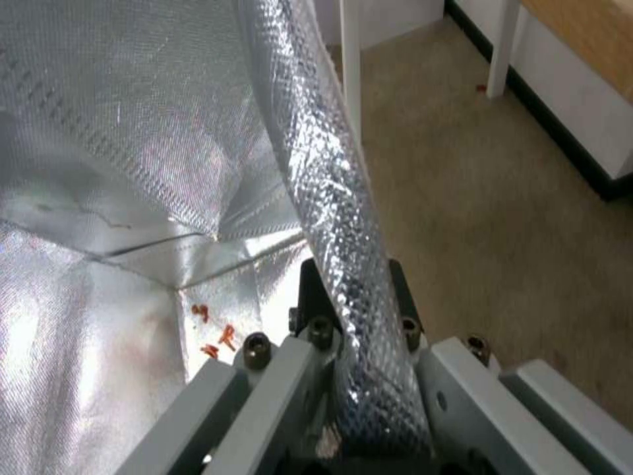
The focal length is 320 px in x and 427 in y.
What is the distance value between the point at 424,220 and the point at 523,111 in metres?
0.460

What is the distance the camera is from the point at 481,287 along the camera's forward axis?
31.49 inches

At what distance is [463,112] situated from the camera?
108.0cm

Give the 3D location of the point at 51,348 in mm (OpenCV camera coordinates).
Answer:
(-180, 55, 215)

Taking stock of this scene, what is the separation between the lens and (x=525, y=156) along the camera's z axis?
952 millimetres

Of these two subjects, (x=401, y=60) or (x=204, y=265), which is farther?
(x=401, y=60)

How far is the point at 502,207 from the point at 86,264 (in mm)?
956

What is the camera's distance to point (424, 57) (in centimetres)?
125.3

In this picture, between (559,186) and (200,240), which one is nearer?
(200,240)

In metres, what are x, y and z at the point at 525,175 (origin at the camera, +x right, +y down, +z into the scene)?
(0.607, -0.139, 0.922)

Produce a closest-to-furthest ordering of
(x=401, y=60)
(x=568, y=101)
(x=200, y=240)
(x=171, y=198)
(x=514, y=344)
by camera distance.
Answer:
(x=171, y=198) < (x=200, y=240) < (x=514, y=344) < (x=568, y=101) < (x=401, y=60)

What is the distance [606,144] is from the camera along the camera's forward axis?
81.4cm

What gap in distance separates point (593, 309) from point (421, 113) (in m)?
0.652

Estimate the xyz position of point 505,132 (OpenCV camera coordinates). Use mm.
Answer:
(599, -254, 1005)

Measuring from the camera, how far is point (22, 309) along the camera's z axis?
0.204m

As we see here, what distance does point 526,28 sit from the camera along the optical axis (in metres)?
0.965

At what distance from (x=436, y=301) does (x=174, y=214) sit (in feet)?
2.363

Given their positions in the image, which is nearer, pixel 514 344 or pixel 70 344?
pixel 70 344

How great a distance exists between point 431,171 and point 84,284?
3.103ft

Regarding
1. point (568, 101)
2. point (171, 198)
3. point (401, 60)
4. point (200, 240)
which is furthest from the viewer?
point (401, 60)

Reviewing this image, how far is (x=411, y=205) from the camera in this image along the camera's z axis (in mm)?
954

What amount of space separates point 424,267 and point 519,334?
9.53 inches

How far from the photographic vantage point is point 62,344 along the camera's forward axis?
8.76 inches
